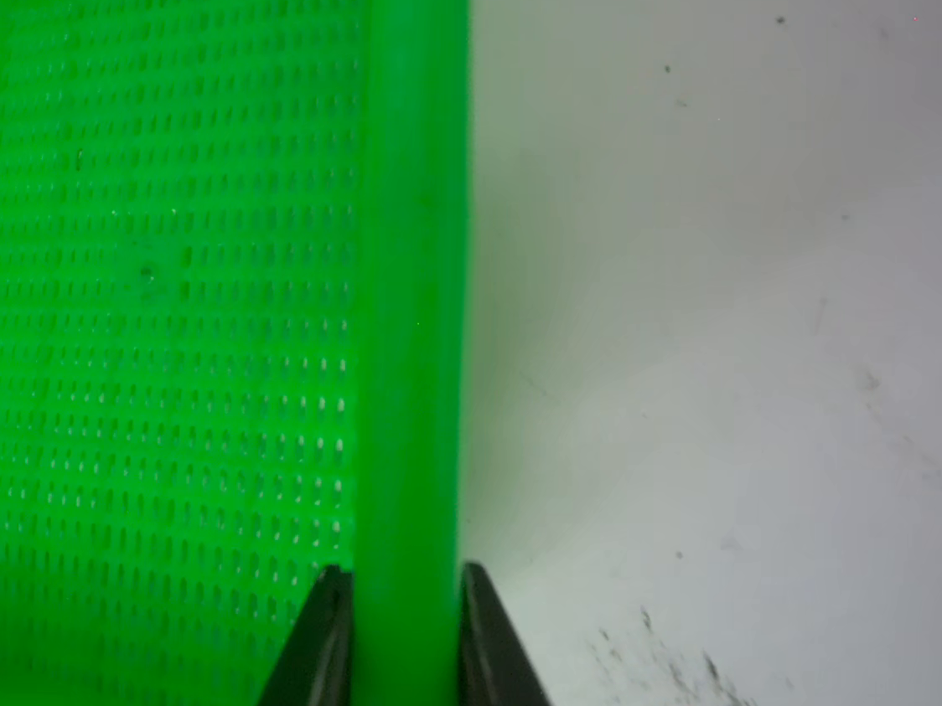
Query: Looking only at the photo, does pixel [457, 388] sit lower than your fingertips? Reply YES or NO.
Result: NO
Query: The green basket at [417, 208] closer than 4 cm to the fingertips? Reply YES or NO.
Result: NO
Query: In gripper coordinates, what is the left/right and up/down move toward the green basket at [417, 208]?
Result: 0.3 cm to the right; 6.2 cm up
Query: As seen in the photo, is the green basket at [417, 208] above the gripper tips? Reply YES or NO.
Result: YES
